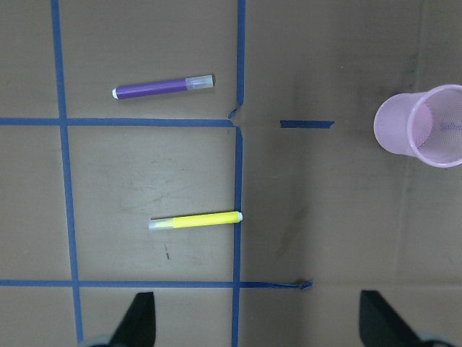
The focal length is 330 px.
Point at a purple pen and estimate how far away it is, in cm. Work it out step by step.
Location: (182, 84)
Edges: (113, 93), (212, 80)
Span in pixels = sqrt((212 - 113)^2 + (93 - 80)^2) = 100 px
True span: about 13.2 cm
Depth = focal length * true span / span in pixels = 330 * 13.2 / 100 = 43.6 cm
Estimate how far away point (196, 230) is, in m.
0.484
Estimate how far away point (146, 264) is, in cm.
49.3
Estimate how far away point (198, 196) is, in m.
0.475
